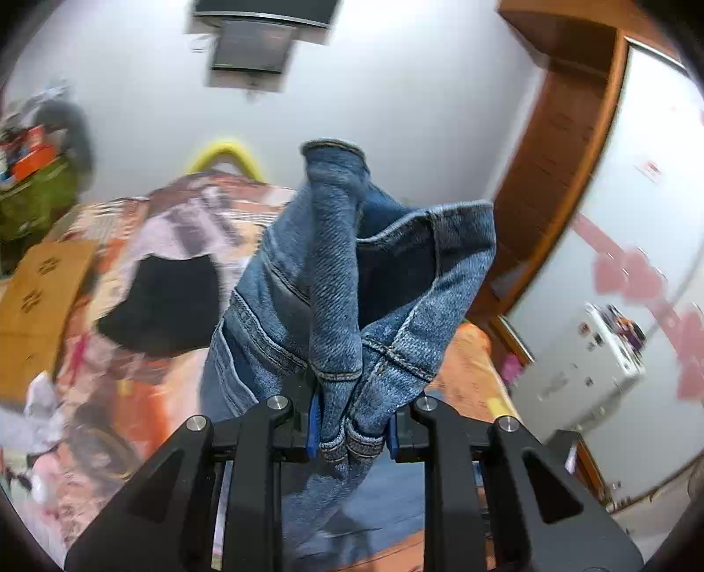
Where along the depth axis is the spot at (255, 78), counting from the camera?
102.0 cm
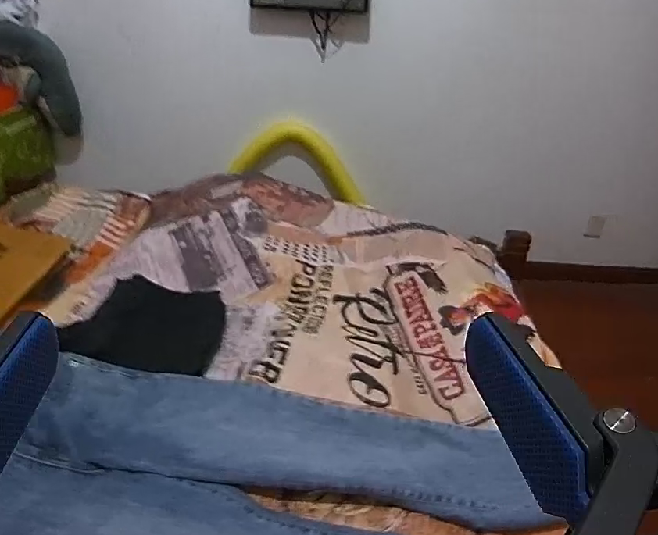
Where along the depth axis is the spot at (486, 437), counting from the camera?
53.2 cm
